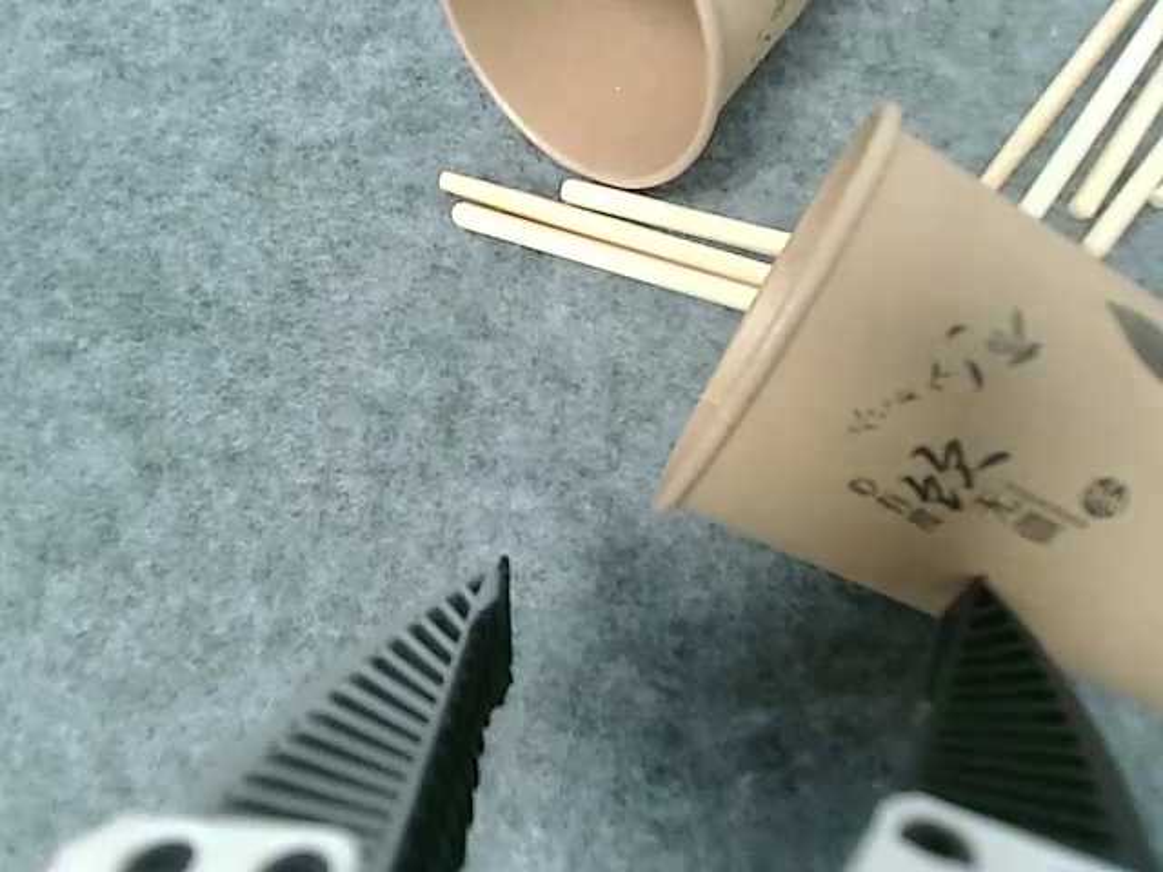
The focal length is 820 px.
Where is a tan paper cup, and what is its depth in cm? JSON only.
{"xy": [931, 409], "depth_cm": 9.4}
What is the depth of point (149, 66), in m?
0.196
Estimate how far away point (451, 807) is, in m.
0.091
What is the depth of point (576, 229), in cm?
17.5
